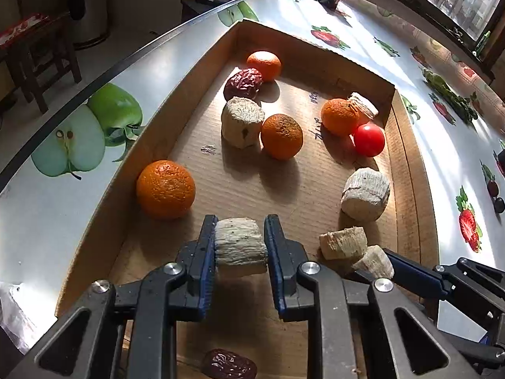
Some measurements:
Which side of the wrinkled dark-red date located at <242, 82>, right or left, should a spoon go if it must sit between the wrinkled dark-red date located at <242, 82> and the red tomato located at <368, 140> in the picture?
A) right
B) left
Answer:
A
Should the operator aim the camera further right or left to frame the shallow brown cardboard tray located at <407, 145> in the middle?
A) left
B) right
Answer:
B
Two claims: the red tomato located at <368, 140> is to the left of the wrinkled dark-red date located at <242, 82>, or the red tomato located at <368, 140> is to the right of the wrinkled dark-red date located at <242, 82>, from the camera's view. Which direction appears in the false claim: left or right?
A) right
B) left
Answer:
B
